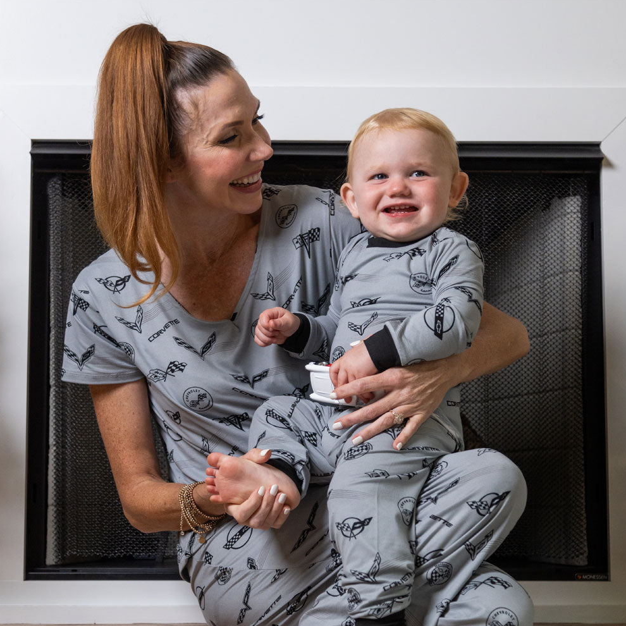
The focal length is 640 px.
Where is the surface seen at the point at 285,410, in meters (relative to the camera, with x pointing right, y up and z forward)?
(-0.05, -0.17, 1.11)

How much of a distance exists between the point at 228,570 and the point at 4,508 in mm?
634

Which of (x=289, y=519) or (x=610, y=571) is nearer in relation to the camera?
(x=289, y=519)

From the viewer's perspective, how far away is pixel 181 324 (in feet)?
4.00

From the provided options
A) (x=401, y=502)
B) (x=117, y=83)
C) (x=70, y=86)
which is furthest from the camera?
(x=70, y=86)

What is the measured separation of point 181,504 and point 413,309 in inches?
21.4

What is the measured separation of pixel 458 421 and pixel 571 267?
0.61m

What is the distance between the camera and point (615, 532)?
1.46 meters

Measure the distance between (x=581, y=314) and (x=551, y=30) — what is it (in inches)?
25.1

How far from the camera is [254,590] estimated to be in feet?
3.70

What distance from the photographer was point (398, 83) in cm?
144

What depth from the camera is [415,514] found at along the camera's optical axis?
0.96 metres

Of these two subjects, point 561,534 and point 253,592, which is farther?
point 561,534

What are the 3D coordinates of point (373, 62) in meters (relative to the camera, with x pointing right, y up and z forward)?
(0.13, 0.56, 1.44)

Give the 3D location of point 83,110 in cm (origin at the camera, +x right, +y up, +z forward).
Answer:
(-51, 45, 144)

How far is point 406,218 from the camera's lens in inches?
42.3

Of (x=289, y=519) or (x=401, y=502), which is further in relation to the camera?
(x=289, y=519)

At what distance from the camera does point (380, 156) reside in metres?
1.08

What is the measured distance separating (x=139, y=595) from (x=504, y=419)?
943 mm

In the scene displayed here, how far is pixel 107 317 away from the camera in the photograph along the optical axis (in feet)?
4.09

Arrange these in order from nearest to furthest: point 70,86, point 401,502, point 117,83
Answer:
1. point 401,502
2. point 117,83
3. point 70,86

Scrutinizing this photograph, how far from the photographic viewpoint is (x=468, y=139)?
1441 mm

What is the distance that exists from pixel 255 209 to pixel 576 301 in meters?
0.81
